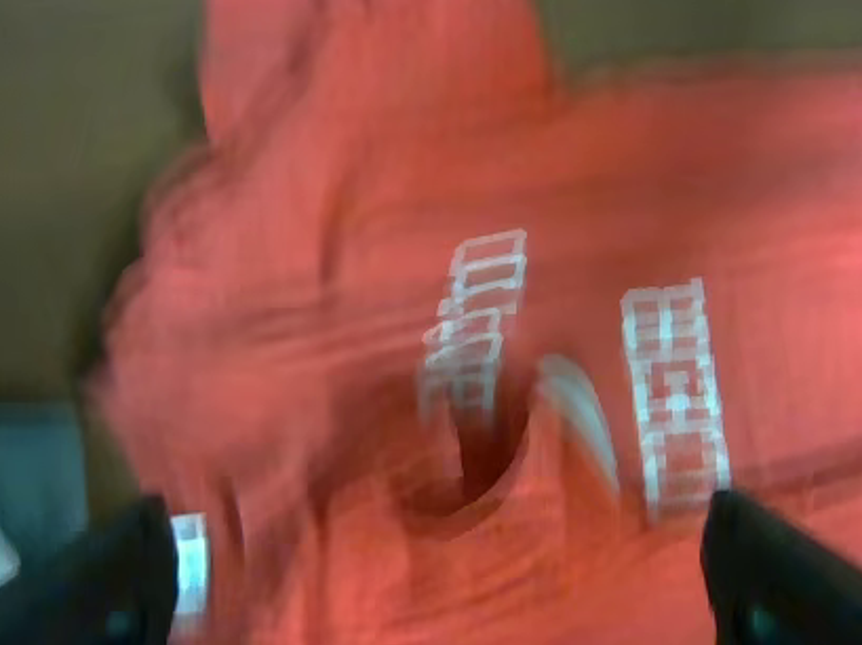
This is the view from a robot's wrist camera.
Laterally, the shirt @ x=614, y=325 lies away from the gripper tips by 3.7 inches to the right.
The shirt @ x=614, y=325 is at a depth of 15.0 inches.
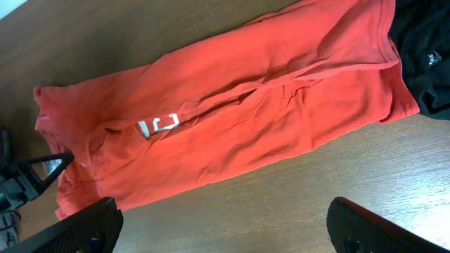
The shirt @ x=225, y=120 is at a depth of 15.0 inches.
